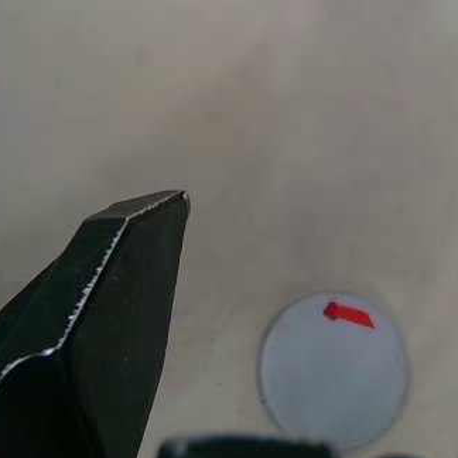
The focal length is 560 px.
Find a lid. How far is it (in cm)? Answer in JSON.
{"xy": [334, 369], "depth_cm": 19.1}
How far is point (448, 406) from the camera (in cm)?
19.3
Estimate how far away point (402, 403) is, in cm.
19.1
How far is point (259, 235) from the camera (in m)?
0.206
